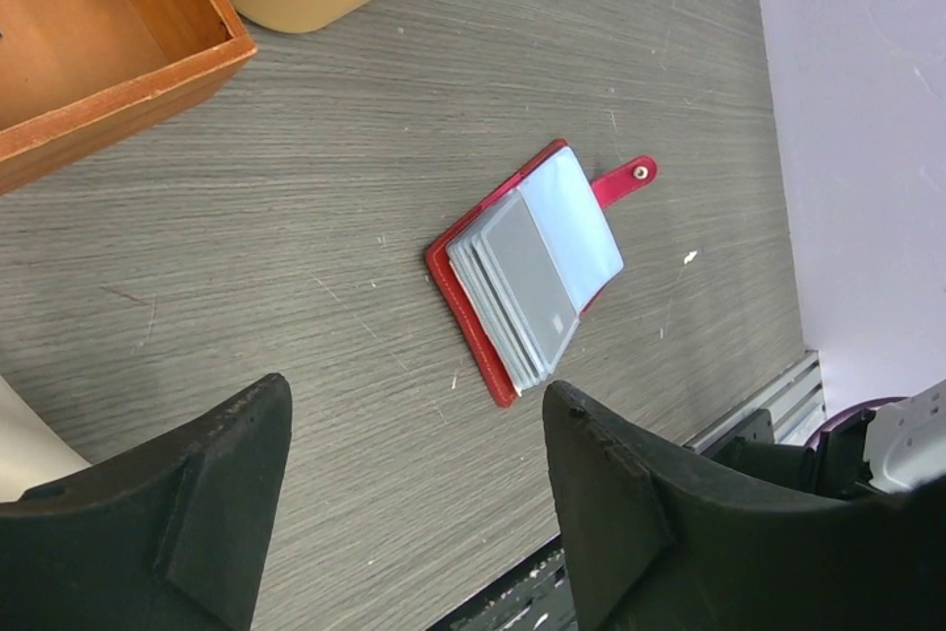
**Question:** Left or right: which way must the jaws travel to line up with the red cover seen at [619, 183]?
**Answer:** right

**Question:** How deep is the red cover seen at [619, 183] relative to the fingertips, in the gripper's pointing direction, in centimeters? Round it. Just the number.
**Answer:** 25

